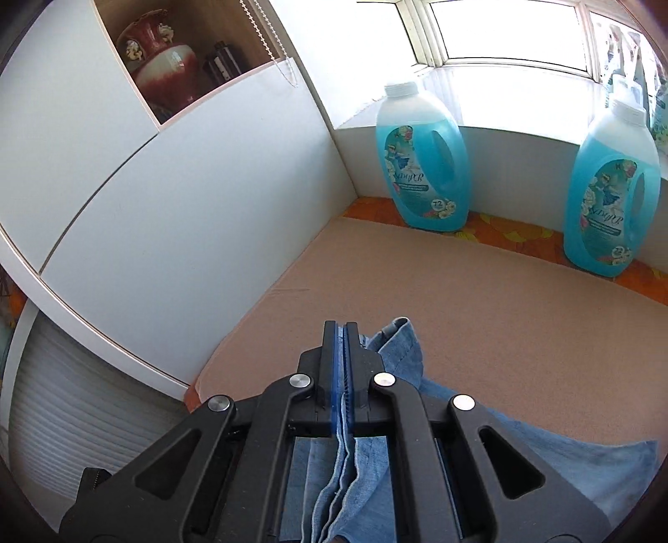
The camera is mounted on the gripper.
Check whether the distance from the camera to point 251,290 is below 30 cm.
No.
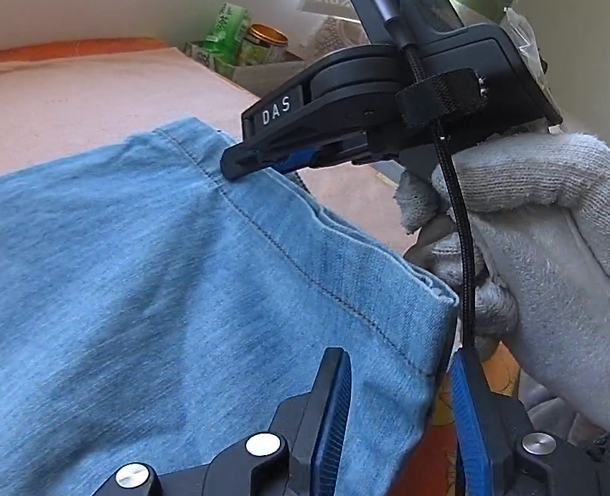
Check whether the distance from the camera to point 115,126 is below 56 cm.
Yes.
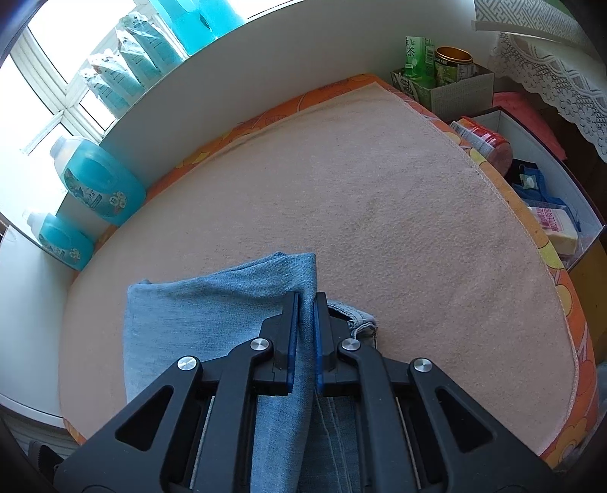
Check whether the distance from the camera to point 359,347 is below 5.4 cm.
No.
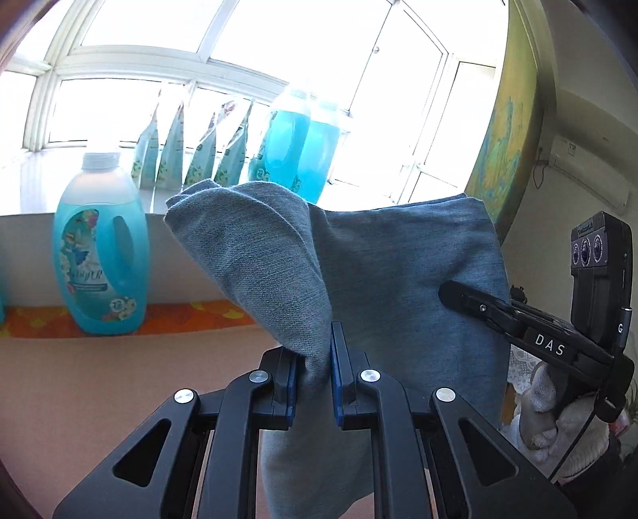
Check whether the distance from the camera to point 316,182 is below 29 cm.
No.
